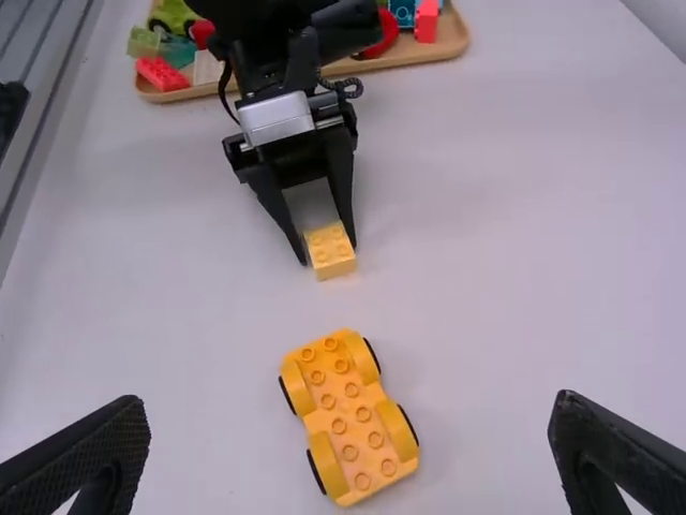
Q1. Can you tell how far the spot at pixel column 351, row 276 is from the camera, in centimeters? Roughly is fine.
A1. Close to 32 cm.

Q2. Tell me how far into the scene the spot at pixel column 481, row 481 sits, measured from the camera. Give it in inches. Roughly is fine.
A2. The depth is 10 in.

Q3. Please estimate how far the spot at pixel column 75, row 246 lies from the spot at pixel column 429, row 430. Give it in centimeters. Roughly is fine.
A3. Straight line: 32 cm.

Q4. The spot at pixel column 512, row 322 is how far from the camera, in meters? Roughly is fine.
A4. Roughly 0.29 m from the viewpoint.

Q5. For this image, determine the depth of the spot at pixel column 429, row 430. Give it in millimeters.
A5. Looks like 260 mm.

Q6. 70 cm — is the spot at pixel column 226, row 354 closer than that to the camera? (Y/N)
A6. Y.

